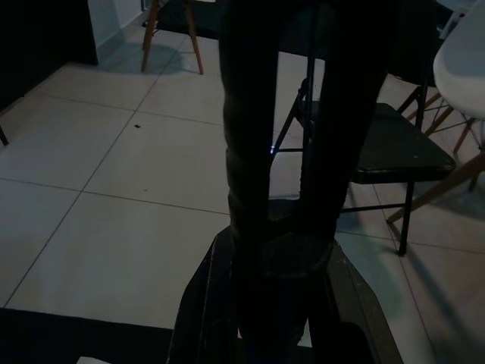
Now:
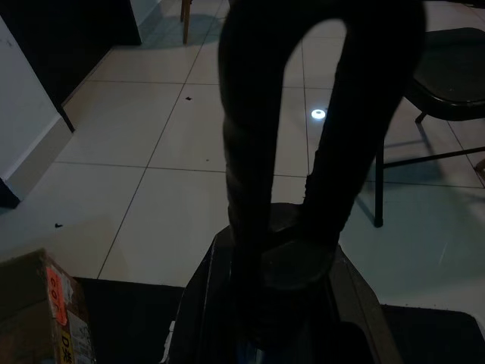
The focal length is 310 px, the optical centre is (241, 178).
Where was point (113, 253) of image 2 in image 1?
[27, 280]
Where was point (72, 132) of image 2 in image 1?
[4, 145]
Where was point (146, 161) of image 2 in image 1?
[83, 184]
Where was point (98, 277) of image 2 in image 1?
[6, 305]
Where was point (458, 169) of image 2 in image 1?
[373, 221]
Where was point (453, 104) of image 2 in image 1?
[361, 169]
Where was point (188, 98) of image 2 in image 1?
[137, 126]
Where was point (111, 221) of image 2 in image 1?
[32, 245]
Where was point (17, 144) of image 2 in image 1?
out of view
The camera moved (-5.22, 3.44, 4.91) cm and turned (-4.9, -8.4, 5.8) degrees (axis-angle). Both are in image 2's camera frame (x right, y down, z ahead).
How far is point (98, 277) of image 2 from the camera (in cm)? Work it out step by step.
Same point in image 1: (6, 305)
Lens distortion: small
Corrected for the turn = (6, 305) rotated by (4.9, 8.4, -5.8) degrees = (87, 284)
Parallax in x = 87 - 98 = -11 px
Pixels from centre = 87 - 241 = -154 px
Depth = (focal length * move right - pixels from centre * move ahead) / parallax = (310 * (-5.22) - (-154) * 4.91) / (-11) = (-1618.2 - (-756.14)) / (-11) = -862.06 / (-11) = 78.4 cm
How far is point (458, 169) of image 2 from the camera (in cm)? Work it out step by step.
Same point in image 1: (373, 221)
Lens distortion: small
Corrected for the turn = (373, 221) rotated by (4.9, 8.4, -5.8) degrees = (432, 180)
Parallax in x = 432 - 458 = -26 px
Pixels from centre = 432 - 241 = 191 px
Depth = (focal length * move right - pixels from centre * move ahead) / parallax = (310 * (-5.22) - 191 * 4.91) / (-26) = (-1618.2 - 937.81) / (-26) = -2556.01 / (-26) = 98.3 cm
